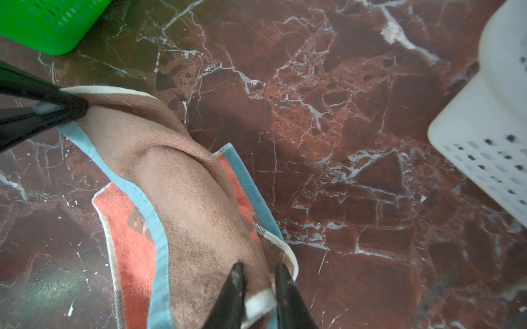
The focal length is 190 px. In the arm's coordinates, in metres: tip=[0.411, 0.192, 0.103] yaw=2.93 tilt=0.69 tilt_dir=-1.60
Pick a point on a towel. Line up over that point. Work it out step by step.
Towel: at (193, 222)
Going straight down, the gripper lands at: (268, 241)
Gap right in the picture: about -0.045 m
Gap up in the picture: about 0.021 m
Picture right, in the arm's axes = (cos(yaw), sin(yaw)) = (cos(2.93), sin(2.93)) = (-0.978, 0.210)
Picture up, in the arm's axes = (-sin(yaw), cos(yaw)) = (-0.210, -0.978)
Move = gap right * picture right + gap up * picture up = -0.045 * (-0.978, 0.210) + 0.021 * (-0.210, -0.978) = (0.040, -0.030) m
New position = tip + move = (0.411, 0.192) + (0.040, -0.030) = (0.451, 0.162) m
Distance to move = sqrt(0.040^2 + (-0.030)^2) = 0.050 m
Lined up already (within 0.02 m)? 0.050 >= 0.02, so no
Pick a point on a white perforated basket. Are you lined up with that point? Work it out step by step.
White perforated basket: at (476, 145)
Going straight down, the gripper lands at: (268, 241)
Gap right in the picture: about 0.148 m
Gap up in the picture: about 0.068 m
Picture right, in the arm's axes = (cos(yaw), sin(yaw)) = (cos(2.93), sin(2.93)) = (-0.978, 0.210)
Picture up, in the arm's axes = (-sin(yaw), cos(yaw)) = (-0.210, -0.978)
Move = gap right * picture right + gap up * picture up = 0.148 * (-0.978, 0.210) + 0.068 * (-0.210, -0.978) = (-0.159, -0.035) m
New position = tip + move = (0.411, 0.192) + (-0.159, -0.035) = (0.252, 0.157) m
Distance to move = sqrt((-0.159)^2 + (-0.035)^2) = 0.163 m
Lined up (within 0.02 m)? 0.163 >= 0.02, so no
